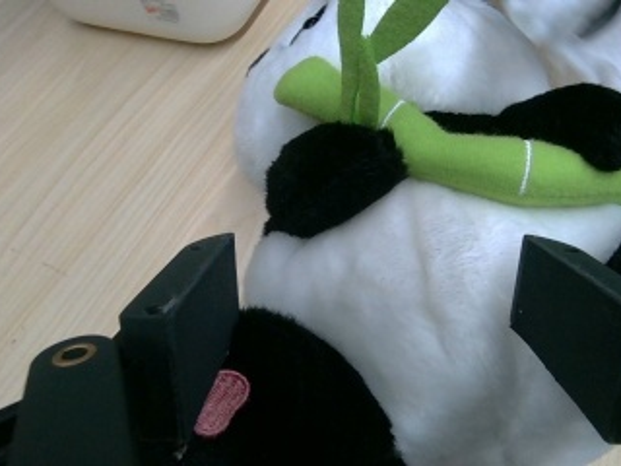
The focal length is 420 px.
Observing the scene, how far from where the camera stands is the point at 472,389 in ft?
0.365

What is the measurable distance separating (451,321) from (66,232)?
0.240 meters

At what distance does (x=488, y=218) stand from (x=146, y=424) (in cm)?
9.5

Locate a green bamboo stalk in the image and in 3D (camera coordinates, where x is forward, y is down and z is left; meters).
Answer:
[470,162], at (0.121, -0.021, -0.047)

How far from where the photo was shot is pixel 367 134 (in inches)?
5.21

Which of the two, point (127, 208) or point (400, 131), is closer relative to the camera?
point (400, 131)

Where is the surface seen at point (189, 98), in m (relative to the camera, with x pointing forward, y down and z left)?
(0.294, -0.092, 0.082)

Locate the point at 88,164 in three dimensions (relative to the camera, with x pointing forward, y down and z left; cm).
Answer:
(28.3, -4.5, 14.4)

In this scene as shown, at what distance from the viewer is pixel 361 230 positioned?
123 millimetres

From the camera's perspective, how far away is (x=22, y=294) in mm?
248

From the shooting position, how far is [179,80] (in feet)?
0.995

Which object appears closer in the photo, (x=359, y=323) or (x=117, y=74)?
(x=359, y=323)

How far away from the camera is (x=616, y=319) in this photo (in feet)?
0.204

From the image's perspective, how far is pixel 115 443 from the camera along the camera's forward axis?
0.161 ft

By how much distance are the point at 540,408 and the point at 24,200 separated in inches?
11.97

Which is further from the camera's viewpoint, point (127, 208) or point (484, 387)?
point (127, 208)

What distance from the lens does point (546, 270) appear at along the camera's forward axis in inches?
3.16

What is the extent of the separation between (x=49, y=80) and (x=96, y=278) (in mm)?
176
